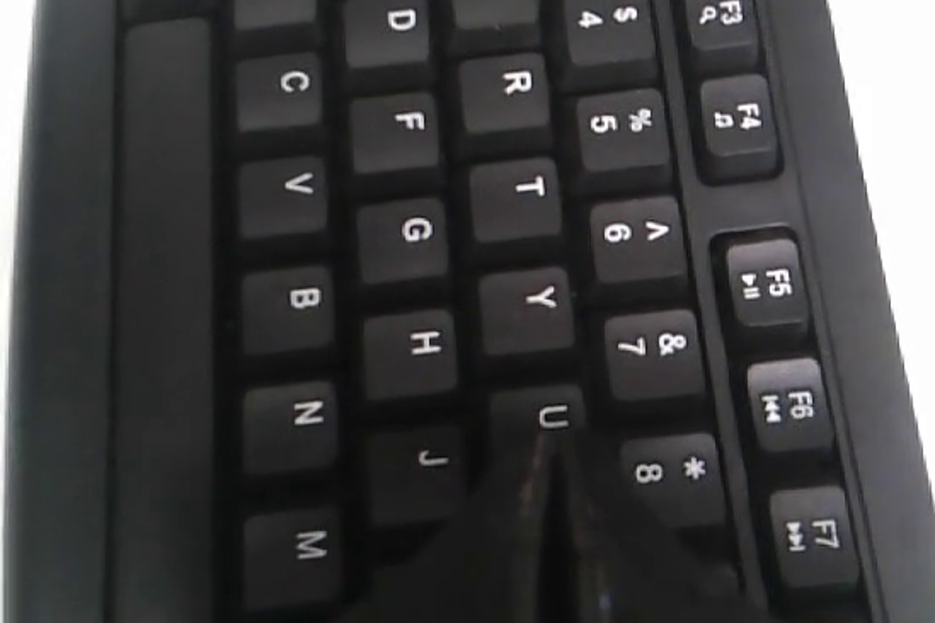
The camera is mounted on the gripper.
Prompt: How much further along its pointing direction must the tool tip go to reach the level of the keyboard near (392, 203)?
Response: Still 3.4 centimeters.

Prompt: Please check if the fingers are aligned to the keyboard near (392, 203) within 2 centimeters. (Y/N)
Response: N

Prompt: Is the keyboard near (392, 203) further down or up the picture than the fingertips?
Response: The keyboard near (392, 203) is further up in the picture.

